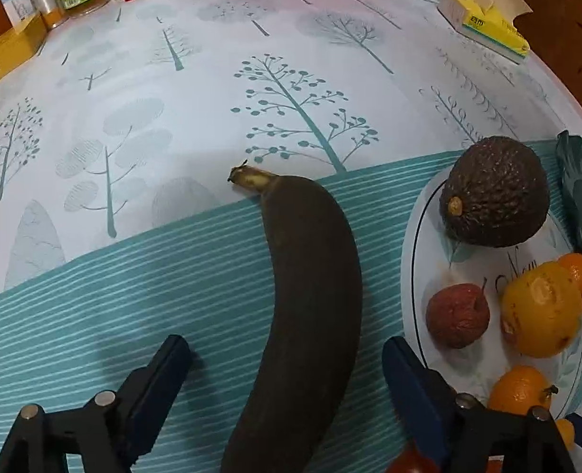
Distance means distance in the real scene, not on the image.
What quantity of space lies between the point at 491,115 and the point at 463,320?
0.718 ft

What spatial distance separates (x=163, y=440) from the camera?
0.094 m

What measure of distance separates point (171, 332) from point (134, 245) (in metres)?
0.047

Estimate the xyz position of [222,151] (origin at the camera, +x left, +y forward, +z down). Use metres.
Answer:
(0.037, 0.154, -0.047)

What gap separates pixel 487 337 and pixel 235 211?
0.498 feet

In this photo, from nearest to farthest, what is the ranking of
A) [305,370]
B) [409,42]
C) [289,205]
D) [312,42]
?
[305,370], [289,205], [312,42], [409,42]

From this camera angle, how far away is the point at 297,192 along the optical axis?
0.119m

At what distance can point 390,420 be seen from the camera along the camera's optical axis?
0.354ft

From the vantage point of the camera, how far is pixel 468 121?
198 mm

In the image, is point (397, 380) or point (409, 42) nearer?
point (397, 380)

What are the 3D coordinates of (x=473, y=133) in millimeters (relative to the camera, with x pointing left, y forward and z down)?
(-147, 193, -86)

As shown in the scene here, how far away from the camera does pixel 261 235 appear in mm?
137

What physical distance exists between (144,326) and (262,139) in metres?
0.116

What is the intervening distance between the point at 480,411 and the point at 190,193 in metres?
0.152

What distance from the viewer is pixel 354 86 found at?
0.192 metres

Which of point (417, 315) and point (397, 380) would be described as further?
point (417, 315)

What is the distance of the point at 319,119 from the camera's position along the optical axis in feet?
0.564

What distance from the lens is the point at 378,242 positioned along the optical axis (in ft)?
0.466

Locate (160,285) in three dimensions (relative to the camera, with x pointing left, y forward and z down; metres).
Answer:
(0.059, 0.122, 0.021)

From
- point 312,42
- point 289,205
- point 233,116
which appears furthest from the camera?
point 312,42

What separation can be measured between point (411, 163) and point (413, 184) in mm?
17

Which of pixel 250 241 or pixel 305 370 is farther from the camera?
pixel 250 241

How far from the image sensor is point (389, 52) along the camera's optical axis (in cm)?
22.4
